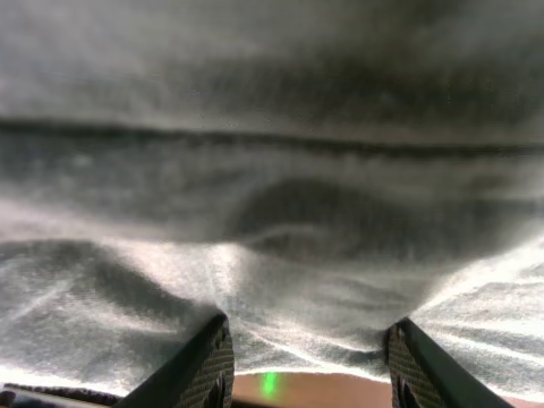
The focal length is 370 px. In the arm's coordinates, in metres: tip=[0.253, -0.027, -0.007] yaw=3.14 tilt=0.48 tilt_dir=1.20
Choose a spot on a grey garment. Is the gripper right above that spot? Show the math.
Grey garment: at (411, 166)
Where the gripper would land: (310, 334)
Offset right in the picture ≈ 0.015 m
Offset up in the picture ≈ 0.051 m
Picture right, in the arm's axes = (cos(yaw), sin(yaw)) = (cos(3.14), sin(3.14)) = (-1.000, 0.002)
Picture up, in the arm's axes = (-sin(yaw), cos(yaw)) = (-0.002, -1.000)
Move = offset right × picture right + offset up × picture up = 0.015 × (-1.000, 0.002) + 0.051 × (-0.002, -1.000) = (-0.015, -0.051) m
New position = tip + move = (0.253, -0.027) + (-0.015, -0.051) = (0.238, -0.078) m
Length of the move = √((-0.015)² + (-0.051)²) = 0.053 m
Lined up (within 0.02 m)? 0.053 ≥ 0.02, so no
